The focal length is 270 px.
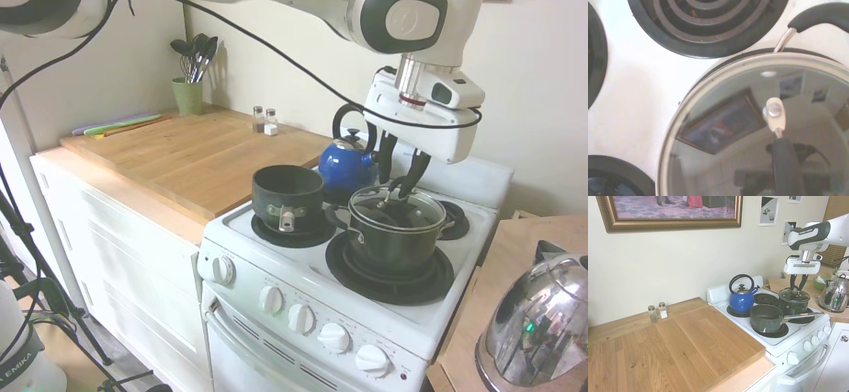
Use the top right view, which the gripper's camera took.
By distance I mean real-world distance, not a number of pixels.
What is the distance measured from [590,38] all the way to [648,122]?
0.401 ft

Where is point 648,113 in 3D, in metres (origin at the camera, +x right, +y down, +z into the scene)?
(-0.078, 0.017, 0.305)

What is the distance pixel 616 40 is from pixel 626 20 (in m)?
0.027

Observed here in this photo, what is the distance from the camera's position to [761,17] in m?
0.299

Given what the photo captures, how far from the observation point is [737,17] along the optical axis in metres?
0.303

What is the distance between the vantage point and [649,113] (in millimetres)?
304

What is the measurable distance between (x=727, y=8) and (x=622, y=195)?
23.0 cm

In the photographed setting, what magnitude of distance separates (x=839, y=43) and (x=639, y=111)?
0.230m

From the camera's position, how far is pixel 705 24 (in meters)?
0.302

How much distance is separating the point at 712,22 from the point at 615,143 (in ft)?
0.565

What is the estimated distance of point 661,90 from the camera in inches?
12.07

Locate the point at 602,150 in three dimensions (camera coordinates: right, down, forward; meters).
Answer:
(-0.129, 0.059, 0.304)

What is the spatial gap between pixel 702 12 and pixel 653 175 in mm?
190

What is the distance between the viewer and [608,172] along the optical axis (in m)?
0.280

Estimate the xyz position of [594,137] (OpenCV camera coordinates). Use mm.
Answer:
(-140, 44, 308)

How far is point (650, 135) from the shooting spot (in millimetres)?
302

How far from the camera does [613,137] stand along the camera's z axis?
30.5cm

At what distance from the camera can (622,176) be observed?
0.279 m
